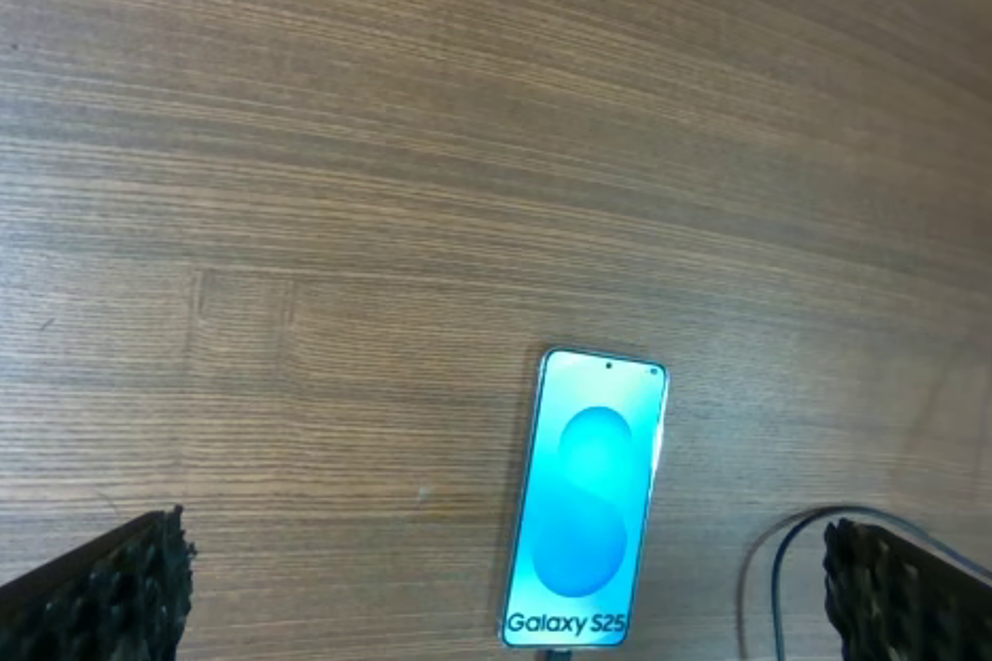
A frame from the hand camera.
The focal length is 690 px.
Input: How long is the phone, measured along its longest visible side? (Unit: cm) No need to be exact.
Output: I make the phone about 15 centimetres.
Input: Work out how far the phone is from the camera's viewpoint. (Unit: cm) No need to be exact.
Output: Around 34 centimetres.
